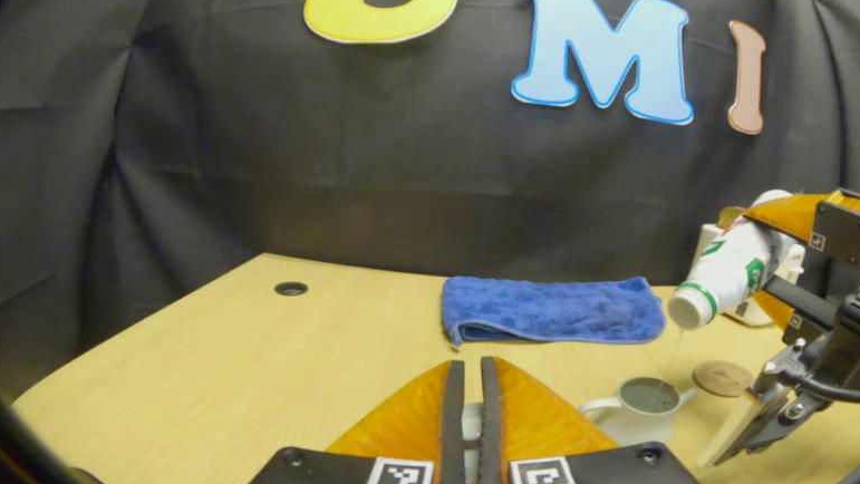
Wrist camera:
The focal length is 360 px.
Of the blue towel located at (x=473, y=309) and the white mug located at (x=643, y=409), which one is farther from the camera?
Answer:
the blue towel
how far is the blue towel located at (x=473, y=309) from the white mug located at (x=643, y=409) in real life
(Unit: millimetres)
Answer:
307mm
